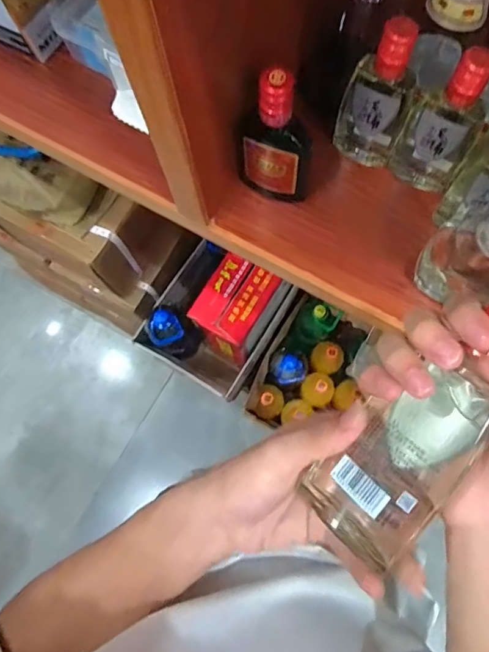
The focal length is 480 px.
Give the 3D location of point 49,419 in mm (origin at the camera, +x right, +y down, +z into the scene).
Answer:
(-628, 296, 1648)

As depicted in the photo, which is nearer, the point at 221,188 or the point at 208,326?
the point at 221,188

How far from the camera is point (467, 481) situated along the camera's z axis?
25.2cm

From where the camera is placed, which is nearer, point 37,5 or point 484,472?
point 484,472

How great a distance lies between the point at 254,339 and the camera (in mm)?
1155

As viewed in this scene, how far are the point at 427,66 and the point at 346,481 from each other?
0.45 metres

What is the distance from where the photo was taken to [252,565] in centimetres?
41.0

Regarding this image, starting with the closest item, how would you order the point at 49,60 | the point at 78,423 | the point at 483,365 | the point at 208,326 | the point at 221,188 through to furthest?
1. the point at 483,365
2. the point at 221,188
3. the point at 49,60
4. the point at 208,326
5. the point at 78,423

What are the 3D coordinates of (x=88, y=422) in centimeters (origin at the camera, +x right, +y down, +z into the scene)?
(-50.9, 31.0, 166.5)

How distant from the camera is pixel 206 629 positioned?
0.33m

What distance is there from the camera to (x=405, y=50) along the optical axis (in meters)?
0.35

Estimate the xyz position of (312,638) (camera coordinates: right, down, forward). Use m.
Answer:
(0.049, 0.218, 0.353)

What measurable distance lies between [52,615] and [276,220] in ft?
1.38

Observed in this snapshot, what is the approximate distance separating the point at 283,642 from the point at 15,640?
7.16 inches

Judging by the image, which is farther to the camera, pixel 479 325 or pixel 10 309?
pixel 10 309

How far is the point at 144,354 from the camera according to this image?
5.496 ft

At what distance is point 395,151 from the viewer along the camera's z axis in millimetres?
463

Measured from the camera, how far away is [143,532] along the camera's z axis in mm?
343

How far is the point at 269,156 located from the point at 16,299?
5.138ft

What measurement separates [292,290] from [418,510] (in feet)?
3.18

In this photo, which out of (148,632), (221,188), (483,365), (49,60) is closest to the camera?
(483,365)

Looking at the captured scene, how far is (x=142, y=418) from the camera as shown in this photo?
1.60m

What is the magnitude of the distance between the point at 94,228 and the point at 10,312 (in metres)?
1.04
